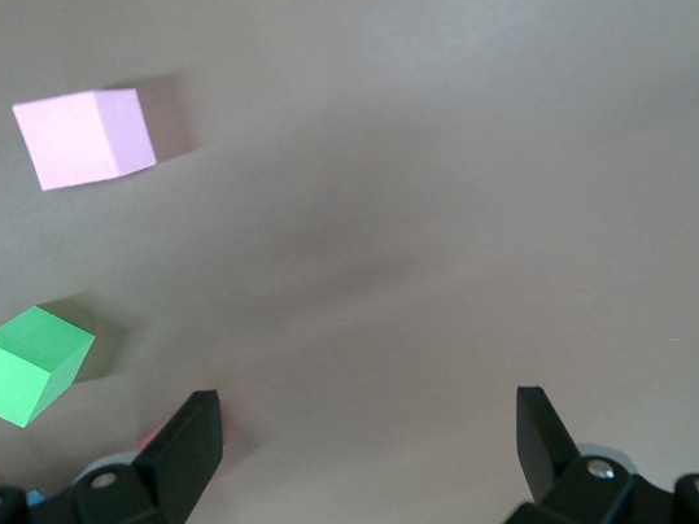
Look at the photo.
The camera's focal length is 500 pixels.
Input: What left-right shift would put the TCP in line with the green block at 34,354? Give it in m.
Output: Compared with the fingertips, the green block at 34,354 sits off to the side by 0.290 m to the left.
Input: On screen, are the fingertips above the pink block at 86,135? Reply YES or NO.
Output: NO.
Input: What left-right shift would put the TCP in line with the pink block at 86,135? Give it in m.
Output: Compared with the fingertips, the pink block at 86,135 sits off to the side by 0.212 m to the left.
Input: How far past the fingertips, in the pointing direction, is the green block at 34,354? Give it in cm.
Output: Measured along the approach axis, the fingertips are short of the green block at 34,354 by 24.0 cm.
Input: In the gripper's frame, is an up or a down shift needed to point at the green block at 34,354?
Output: For pointing at the green block at 34,354, the required vertical shift in the gripper's own frame is down.
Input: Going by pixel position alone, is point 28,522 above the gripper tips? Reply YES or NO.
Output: NO.
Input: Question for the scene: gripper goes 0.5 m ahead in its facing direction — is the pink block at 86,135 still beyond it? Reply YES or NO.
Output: NO
